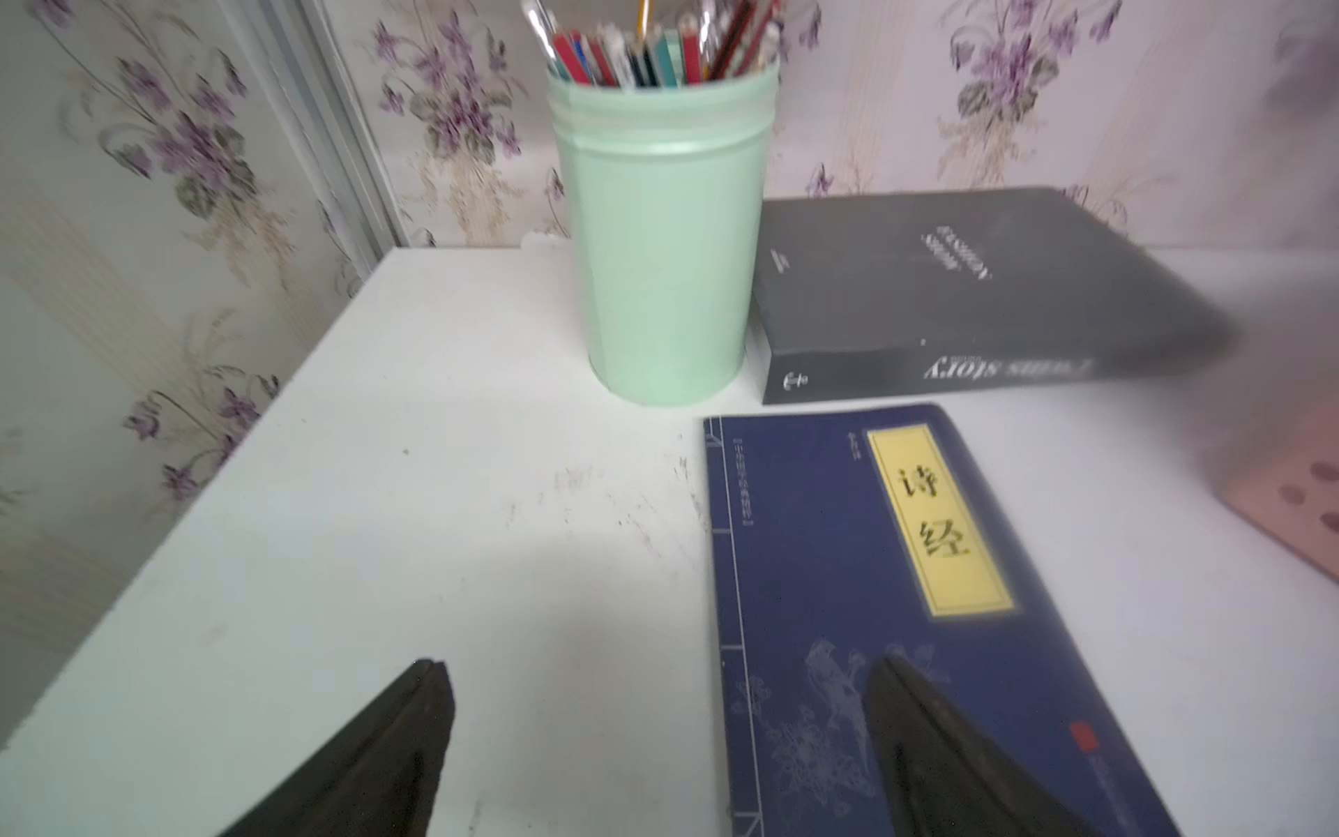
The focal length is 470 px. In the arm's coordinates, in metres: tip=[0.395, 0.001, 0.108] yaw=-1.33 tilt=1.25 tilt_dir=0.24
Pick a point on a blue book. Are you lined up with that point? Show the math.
Blue book: at (872, 559)
Where the gripper would land if lowered straight down: (660, 778)
Gap right in the picture: about 0.094 m
Gap up in the picture: about 0.072 m
Picture right, in the arm's axes = (cos(yaw), sin(yaw)) = (cos(-1.33), sin(-1.33)) = (0.238, -0.971)
Picture up, in the arm's axes = (-sin(yaw), cos(yaw)) = (0.971, 0.238)
Move = gap right * picture right + gap up * picture up = 0.094 * (0.238, -0.971) + 0.072 * (0.971, 0.238) = (0.092, -0.074) m
Goal = tip + move = (0.395, 0.001) + (0.092, -0.074) = (0.487, -0.073) m
Length of the move = sqrt(0.092^2 + (-0.074)^2) = 0.118 m
Lined up (within 0.02 m)? 0.118 >= 0.02, so no
